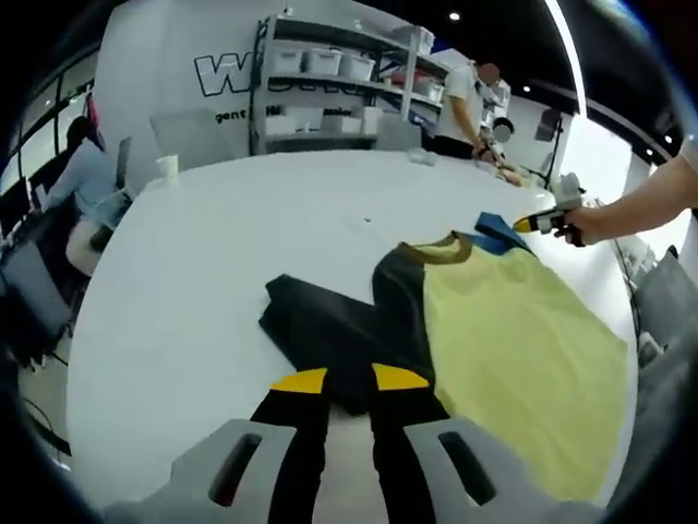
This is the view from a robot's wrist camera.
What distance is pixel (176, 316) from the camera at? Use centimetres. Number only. 17.8
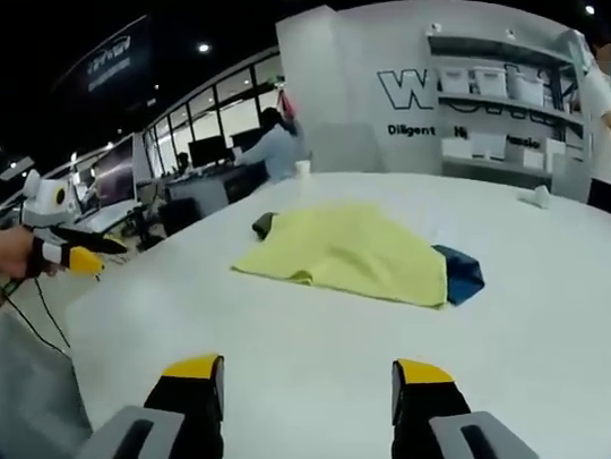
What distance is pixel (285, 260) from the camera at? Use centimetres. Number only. 41.4
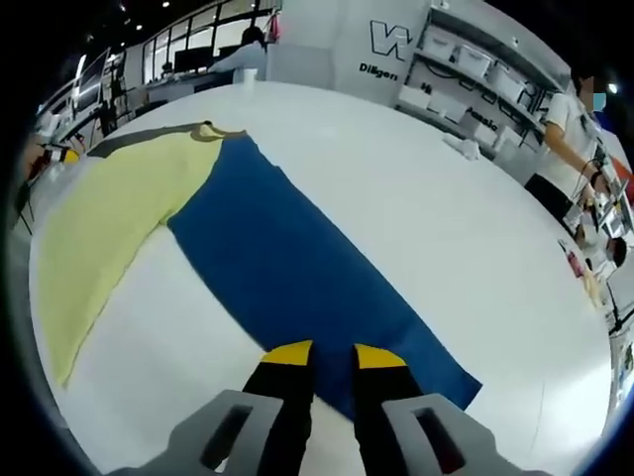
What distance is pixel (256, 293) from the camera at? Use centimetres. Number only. 14.4
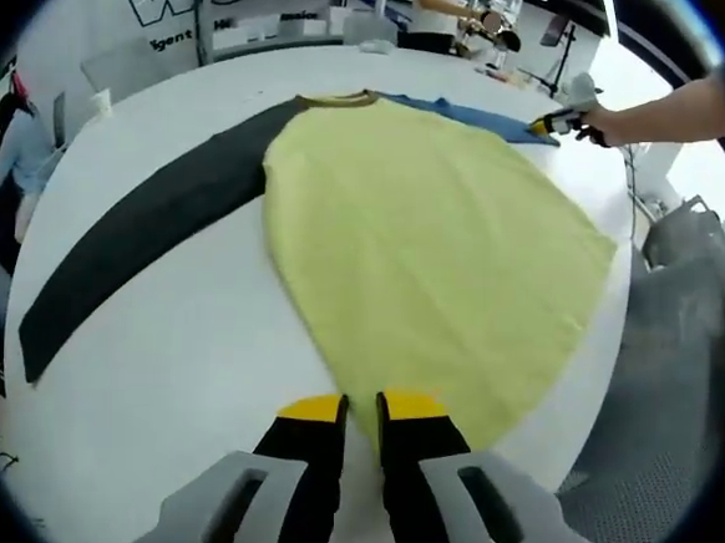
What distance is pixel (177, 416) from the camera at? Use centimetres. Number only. 9.9
